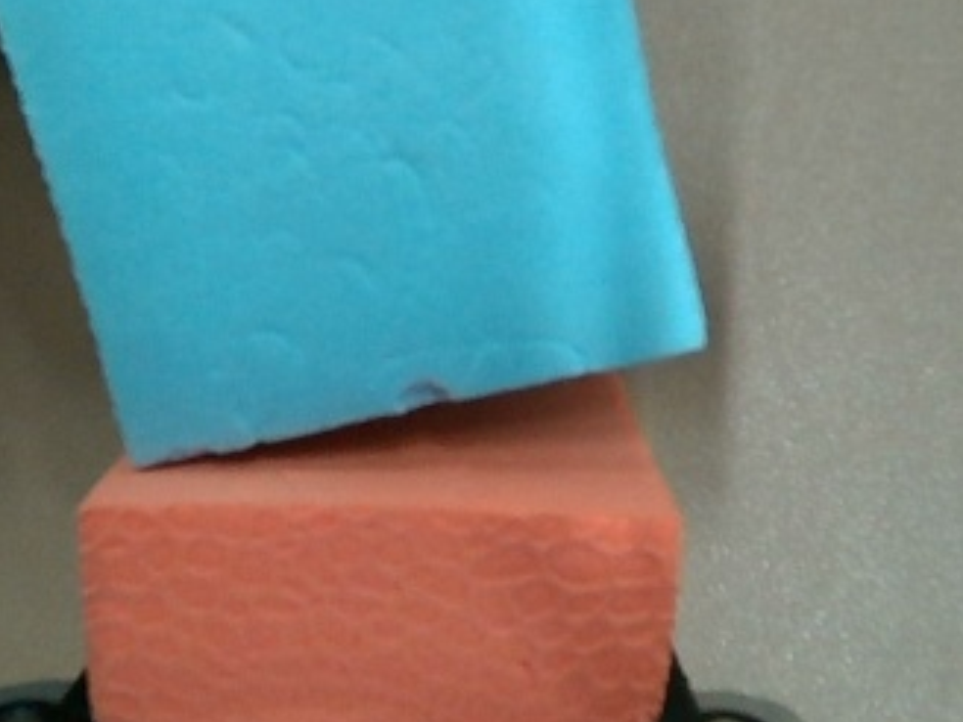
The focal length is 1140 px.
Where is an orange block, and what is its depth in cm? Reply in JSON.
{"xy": [383, 641], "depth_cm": 11.2}
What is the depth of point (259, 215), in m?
0.113
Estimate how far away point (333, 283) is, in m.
0.114
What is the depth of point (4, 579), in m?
0.182
